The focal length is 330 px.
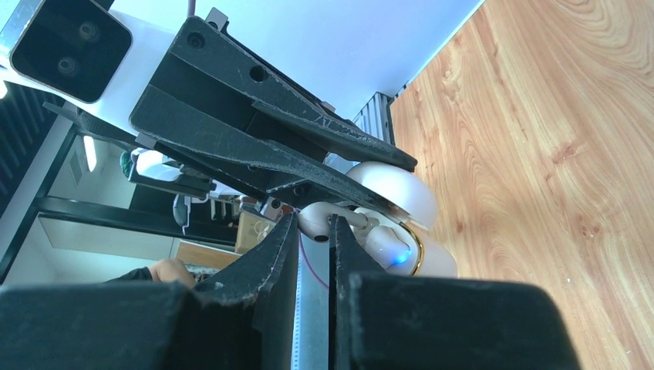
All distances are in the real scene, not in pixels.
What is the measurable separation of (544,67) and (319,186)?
1.395 ft

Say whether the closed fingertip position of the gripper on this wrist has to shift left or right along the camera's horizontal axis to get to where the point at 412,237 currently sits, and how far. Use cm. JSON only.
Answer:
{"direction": "right", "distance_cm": 3.9}

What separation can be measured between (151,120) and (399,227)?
119 mm

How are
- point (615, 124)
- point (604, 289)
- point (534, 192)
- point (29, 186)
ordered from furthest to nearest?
point (29, 186) > point (534, 192) > point (615, 124) > point (604, 289)

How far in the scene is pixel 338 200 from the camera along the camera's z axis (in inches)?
6.44

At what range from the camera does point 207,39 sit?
0.152m

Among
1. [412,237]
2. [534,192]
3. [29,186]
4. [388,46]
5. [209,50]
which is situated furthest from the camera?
[29,186]

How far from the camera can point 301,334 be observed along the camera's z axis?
3.002 ft

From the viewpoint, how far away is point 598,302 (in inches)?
12.42

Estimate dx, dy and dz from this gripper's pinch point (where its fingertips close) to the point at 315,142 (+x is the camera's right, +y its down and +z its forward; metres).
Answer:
(0.002, -0.039, 0.018)

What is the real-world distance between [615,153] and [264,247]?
0.389 meters

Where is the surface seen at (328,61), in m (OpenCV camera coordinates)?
(0.010, -0.276, 0.749)

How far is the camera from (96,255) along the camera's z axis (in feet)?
11.807

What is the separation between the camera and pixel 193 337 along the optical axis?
0.042 m

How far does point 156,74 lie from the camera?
0.154 meters

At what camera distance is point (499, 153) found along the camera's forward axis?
0.457 m

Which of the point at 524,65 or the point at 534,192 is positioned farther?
the point at 524,65

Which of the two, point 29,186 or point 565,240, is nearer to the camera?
point 565,240

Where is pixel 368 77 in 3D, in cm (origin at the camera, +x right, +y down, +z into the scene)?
(10.7, -25.3, 79.3)

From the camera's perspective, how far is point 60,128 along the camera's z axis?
138.02 inches

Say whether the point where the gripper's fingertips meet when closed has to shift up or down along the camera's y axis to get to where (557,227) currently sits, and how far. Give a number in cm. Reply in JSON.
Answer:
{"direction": "down", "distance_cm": 3.2}

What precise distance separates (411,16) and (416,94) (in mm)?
153

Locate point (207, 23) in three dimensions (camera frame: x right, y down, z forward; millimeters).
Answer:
(-54, -74, 153)

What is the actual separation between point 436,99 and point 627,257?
1.276 ft

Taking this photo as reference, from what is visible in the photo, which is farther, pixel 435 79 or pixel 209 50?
pixel 435 79

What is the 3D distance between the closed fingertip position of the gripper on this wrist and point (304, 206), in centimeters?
4.1

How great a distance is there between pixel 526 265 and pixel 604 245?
8.4cm
